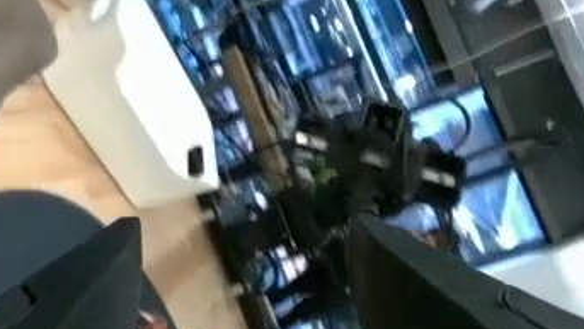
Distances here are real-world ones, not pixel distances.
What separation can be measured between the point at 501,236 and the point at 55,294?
182.43 inches

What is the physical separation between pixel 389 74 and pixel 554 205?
1478 millimetres

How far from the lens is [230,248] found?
2.549 feet

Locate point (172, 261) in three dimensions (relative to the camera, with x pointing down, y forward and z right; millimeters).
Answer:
(104, 579, -128)

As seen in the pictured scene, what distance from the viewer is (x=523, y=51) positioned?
418.7cm

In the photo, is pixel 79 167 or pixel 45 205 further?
pixel 79 167

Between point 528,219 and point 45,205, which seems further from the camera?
point 528,219

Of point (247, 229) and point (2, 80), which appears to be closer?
point (2, 80)

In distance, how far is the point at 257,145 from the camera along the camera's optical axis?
7.003 ft

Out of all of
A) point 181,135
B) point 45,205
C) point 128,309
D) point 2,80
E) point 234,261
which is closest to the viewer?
point 128,309

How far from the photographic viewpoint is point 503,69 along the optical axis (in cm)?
422.6

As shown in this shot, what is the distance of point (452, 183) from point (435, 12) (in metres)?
3.899

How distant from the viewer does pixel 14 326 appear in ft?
0.196

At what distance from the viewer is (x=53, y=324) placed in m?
0.061

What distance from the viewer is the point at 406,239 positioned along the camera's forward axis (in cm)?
9.7

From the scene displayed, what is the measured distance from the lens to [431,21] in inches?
168.15

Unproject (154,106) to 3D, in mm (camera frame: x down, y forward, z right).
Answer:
(-64, 594, -153)

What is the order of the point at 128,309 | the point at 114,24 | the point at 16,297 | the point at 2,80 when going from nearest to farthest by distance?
the point at 16,297
the point at 128,309
the point at 2,80
the point at 114,24

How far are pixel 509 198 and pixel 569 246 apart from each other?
1.609 ft

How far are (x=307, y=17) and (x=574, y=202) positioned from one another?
234.7 cm

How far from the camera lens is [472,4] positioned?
4167 mm

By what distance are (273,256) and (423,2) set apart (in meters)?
3.872

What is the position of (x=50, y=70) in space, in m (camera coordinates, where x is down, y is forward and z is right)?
(-0.078, 0.432, -0.201)
